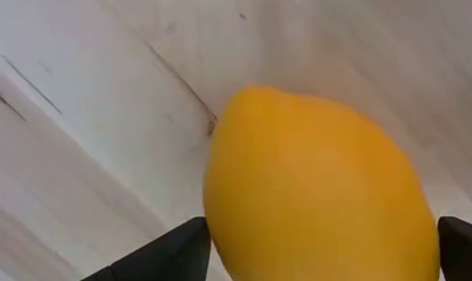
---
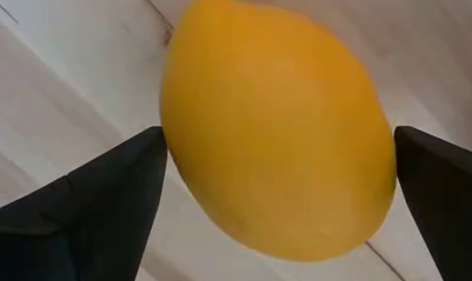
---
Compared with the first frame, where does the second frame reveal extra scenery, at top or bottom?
Bottom.
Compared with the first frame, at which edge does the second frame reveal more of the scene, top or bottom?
Bottom.
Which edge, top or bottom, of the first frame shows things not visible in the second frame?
Top.
